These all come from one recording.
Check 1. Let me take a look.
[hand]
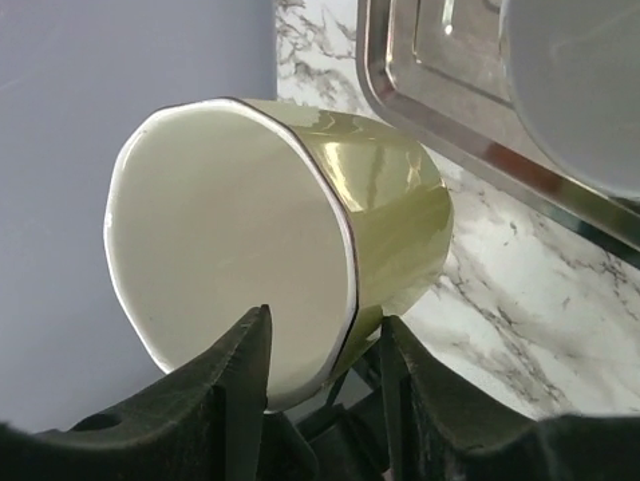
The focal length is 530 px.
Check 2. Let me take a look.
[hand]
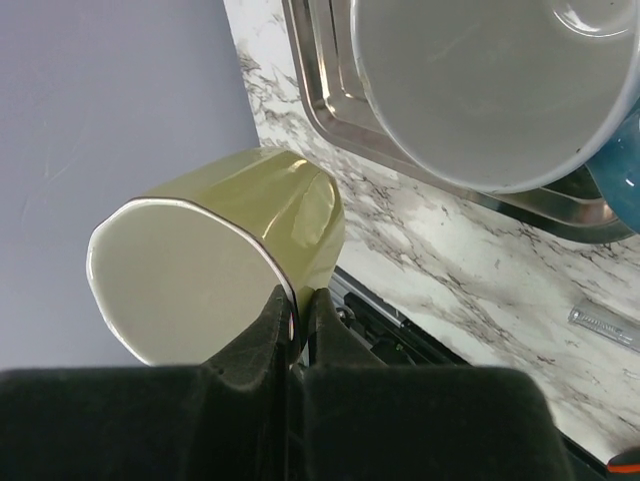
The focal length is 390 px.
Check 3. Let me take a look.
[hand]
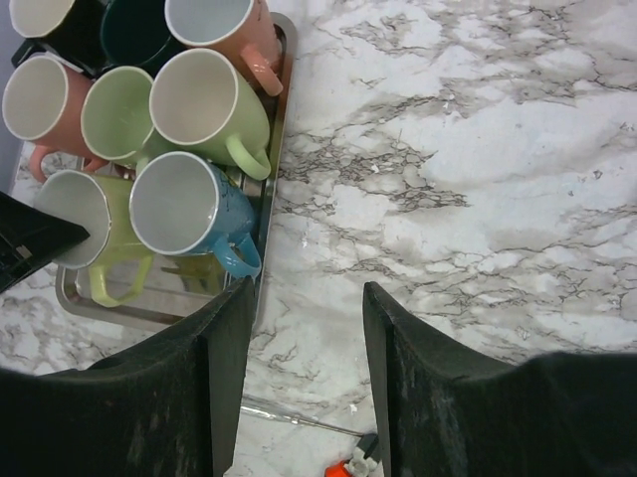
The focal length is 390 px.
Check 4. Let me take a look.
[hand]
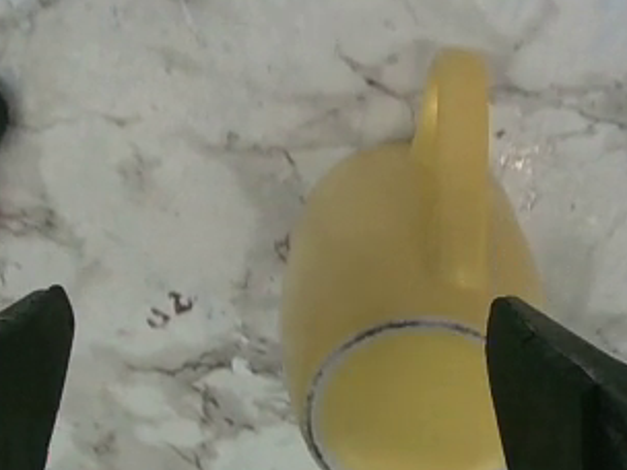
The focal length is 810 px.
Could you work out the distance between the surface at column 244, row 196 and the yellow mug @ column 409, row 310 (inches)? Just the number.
4.5
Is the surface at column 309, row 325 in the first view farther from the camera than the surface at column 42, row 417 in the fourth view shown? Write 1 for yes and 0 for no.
1
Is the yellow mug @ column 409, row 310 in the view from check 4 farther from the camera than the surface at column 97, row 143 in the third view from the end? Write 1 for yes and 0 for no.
0
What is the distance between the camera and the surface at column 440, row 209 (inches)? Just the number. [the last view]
8.1
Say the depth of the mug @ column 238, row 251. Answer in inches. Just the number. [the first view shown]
7.2
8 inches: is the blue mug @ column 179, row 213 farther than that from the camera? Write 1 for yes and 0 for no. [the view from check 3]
1
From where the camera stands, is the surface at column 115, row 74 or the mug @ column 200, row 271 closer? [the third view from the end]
mug @ column 200, row 271
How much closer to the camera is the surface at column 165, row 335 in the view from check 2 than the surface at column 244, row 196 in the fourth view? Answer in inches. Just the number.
4.8
